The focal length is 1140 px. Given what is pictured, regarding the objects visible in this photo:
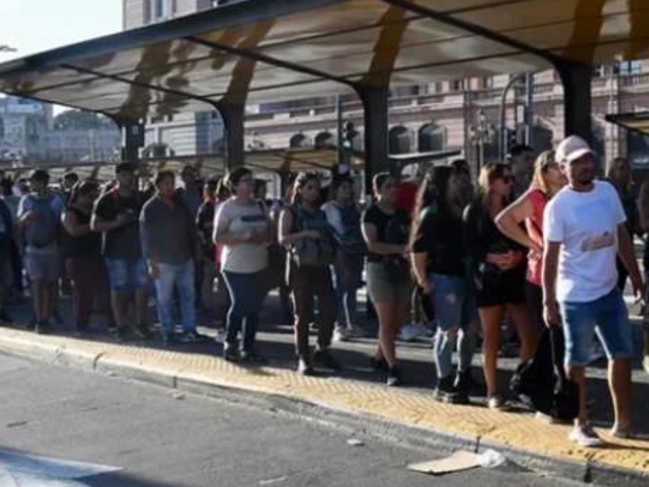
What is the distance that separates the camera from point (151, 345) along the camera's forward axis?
478 inches

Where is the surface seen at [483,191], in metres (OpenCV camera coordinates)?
(1.09, -0.36, 7.81)

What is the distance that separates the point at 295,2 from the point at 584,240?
15.3 feet

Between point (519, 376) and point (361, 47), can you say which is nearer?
point (519, 376)

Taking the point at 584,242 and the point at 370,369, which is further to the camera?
the point at 370,369

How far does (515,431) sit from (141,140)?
14.2m

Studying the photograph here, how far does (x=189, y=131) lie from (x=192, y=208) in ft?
191

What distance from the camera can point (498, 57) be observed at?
12.6 m

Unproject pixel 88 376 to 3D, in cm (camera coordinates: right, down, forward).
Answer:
(-218, 123, 1115)

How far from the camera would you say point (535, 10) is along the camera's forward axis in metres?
9.82

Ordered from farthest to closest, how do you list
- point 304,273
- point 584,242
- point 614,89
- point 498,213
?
point 614,89 > point 304,273 > point 498,213 > point 584,242

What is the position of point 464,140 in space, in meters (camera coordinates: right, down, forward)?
(6.60, -4.85, 53.34)

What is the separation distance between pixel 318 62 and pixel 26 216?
3.76m

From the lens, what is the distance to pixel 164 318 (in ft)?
40.1

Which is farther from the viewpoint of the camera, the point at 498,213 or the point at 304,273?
the point at 304,273

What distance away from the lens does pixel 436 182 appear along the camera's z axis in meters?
8.37

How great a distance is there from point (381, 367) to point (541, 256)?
289 centimetres

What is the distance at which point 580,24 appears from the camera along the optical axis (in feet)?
34.5

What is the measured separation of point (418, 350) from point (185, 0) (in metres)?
66.6

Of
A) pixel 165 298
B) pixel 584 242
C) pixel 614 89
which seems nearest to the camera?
pixel 584 242

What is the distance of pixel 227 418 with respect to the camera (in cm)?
874

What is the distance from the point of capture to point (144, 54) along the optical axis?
1320 centimetres

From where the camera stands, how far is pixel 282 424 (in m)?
8.42
